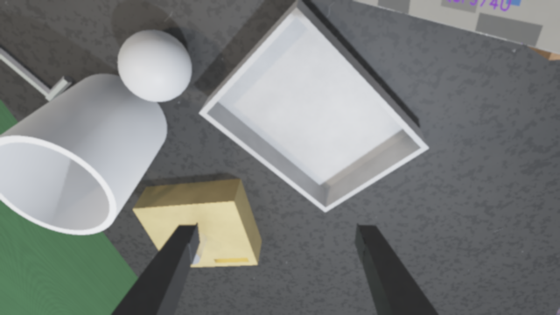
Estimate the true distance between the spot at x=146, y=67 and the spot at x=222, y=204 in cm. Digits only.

15

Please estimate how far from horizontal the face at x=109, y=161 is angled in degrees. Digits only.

90

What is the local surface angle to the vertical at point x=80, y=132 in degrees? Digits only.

0

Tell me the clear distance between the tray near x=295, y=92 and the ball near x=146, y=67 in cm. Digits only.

2

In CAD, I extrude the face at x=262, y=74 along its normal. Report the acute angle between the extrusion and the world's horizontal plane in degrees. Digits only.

90

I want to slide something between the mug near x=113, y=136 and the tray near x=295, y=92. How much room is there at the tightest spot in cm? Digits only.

5

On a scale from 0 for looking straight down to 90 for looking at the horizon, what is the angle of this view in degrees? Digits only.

37

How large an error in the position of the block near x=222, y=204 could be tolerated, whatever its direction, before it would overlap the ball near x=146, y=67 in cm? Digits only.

11

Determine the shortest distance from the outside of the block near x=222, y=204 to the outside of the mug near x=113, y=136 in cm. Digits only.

2

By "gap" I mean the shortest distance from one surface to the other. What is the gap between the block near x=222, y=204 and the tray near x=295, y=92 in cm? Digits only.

5

